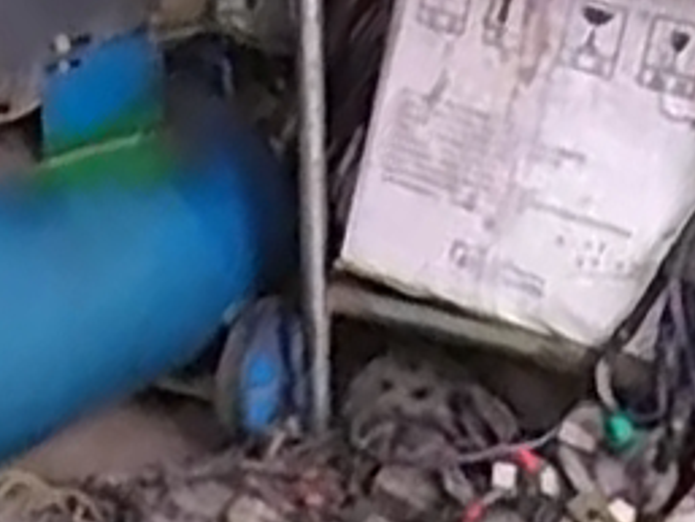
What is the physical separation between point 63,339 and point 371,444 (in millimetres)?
272

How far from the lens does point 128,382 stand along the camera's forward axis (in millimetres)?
1471

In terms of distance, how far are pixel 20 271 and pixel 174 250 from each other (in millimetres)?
177

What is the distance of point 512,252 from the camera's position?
4.319 ft

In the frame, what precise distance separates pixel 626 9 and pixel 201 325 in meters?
0.528

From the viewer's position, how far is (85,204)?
4.369 ft

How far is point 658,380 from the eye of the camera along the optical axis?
1.257 m

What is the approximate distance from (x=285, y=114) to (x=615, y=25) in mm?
636

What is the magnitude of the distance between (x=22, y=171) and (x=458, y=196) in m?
0.360

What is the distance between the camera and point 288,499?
1.263 m

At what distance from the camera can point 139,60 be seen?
1.402 meters

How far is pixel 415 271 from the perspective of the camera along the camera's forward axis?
1.363 metres

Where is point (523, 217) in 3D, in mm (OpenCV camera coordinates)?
(146, -36, 1303)

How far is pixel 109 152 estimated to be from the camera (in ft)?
4.442

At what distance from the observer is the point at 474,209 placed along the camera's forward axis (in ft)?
4.343

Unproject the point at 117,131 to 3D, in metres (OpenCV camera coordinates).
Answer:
(-0.199, -0.113, 1.367)

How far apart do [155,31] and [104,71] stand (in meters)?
0.088

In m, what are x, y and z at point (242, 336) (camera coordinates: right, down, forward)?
(-0.103, 0.073, 1.560)
